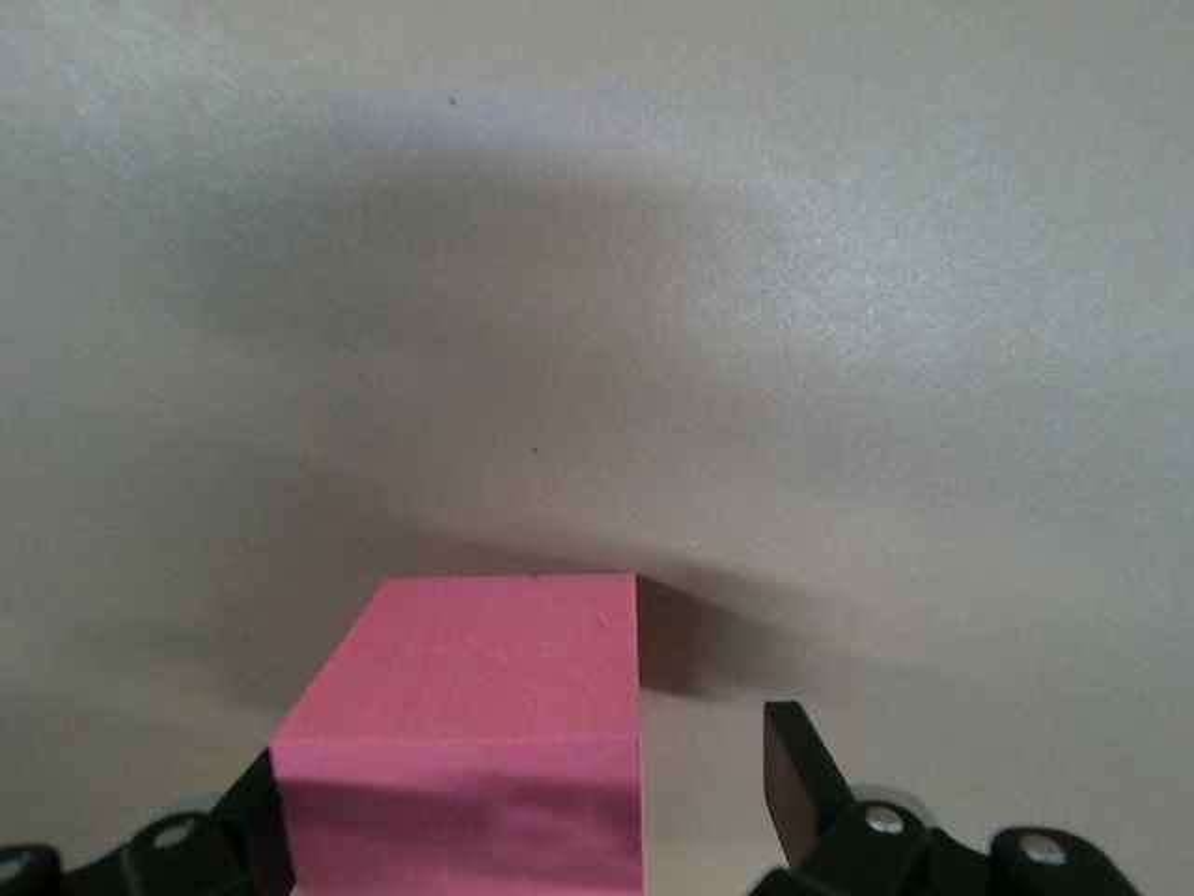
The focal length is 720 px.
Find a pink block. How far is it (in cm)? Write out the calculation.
Position in the image: (458, 751)
Edges: (271, 741), (638, 734)
Apparent size = sqrt((638 - 271)^2 + (741 - 734)^2) = 367 px
Physical size ≈ 5.9 cm
Distance = focal length * physical size / apparent size = 720 * 5.9 / 367 = 11.6 cm
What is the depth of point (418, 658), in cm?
13.8
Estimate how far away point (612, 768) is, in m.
0.113
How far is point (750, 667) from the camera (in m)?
0.174
